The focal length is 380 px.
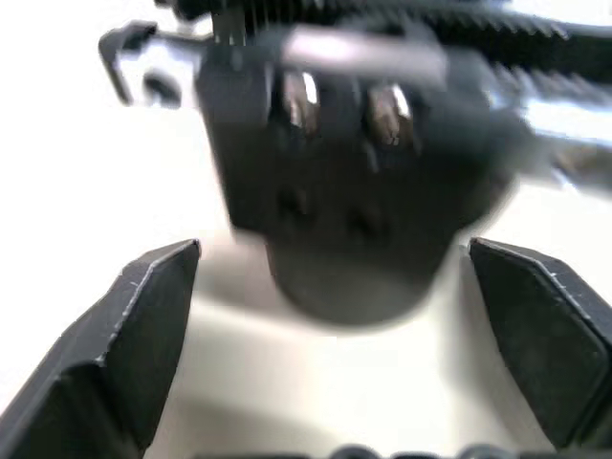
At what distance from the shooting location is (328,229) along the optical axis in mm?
63

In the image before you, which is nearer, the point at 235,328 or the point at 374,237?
the point at 374,237

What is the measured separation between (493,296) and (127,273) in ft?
0.262

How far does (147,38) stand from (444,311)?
88 mm

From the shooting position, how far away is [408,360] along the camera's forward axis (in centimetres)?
8.8

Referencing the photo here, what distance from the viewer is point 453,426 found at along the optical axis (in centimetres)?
7.8

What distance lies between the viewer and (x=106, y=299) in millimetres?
65

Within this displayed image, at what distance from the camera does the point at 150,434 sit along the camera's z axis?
2.66 inches

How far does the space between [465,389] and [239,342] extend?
53 mm

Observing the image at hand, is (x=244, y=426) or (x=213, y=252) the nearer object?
(x=244, y=426)

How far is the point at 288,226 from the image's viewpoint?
65mm

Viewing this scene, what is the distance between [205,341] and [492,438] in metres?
0.067

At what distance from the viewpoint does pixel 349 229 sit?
0.205ft

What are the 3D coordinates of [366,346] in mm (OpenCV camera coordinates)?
(15, 29, 91)

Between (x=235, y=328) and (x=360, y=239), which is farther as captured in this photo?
(x=235, y=328)

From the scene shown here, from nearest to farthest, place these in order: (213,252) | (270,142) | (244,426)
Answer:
(270,142), (244,426), (213,252)

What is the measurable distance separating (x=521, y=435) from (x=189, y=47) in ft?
0.321

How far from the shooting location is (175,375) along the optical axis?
3.40 inches

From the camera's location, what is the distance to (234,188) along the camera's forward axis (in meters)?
0.062

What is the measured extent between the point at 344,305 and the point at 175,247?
0.042 meters

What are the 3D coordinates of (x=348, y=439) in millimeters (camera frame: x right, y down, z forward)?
(9, 45, 78)

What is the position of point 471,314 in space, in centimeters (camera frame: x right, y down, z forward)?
(4.3, 2.2, 9.6)

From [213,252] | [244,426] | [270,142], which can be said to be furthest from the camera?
[213,252]
